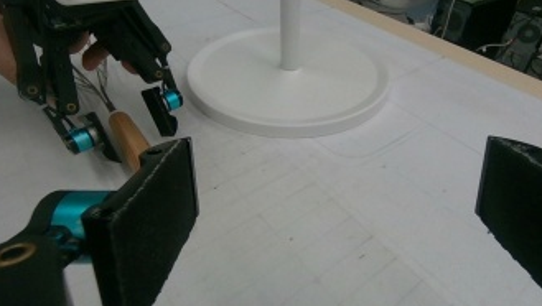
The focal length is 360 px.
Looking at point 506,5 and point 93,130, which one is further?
point 506,5

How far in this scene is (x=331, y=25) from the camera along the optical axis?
48.1 cm

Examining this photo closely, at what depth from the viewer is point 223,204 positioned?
0.246 m

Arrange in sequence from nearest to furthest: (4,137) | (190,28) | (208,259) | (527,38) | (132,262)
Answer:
(132,262) → (208,259) → (4,137) → (190,28) → (527,38)

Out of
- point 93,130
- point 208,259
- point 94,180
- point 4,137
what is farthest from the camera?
point 4,137

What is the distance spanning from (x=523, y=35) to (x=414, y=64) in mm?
1502

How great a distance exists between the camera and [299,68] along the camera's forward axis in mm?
367

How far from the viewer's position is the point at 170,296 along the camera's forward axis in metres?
0.199

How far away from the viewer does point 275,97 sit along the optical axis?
0.326 metres

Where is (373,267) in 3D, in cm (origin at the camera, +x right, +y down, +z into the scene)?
(6.0, 6.7, 20.8)

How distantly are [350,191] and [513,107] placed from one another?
210 mm

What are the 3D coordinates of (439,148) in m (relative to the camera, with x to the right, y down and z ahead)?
(0.139, -0.003, 0.286)

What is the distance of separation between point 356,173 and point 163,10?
1.301 feet

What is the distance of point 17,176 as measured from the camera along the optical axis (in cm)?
27.0

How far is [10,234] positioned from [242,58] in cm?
25.2

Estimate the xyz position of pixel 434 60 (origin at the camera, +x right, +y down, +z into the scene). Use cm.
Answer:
(19.4, -11.0, 40.7)

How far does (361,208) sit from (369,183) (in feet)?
0.084

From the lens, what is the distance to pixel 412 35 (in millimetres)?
459

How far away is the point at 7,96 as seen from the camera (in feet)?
1.151

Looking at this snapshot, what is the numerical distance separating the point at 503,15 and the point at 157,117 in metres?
1.797

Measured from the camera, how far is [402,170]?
0.878 feet

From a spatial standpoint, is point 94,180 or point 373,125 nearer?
point 94,180

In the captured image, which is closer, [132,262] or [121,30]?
[132,262]
